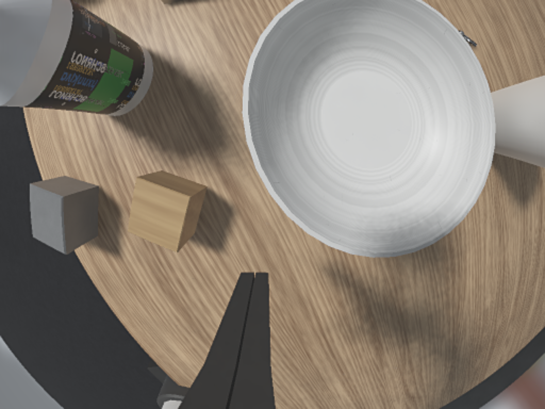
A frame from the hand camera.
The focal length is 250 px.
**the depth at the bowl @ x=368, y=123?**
about 0.172 m

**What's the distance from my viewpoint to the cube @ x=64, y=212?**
about 0.144 m

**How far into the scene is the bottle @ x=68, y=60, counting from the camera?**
about 0.078 m

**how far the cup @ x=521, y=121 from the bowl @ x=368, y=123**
about 0.126 m

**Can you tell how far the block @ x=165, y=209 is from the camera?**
about 0.150 m

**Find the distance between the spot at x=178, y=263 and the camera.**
about 0.205 m

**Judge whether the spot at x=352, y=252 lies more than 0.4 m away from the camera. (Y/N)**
N

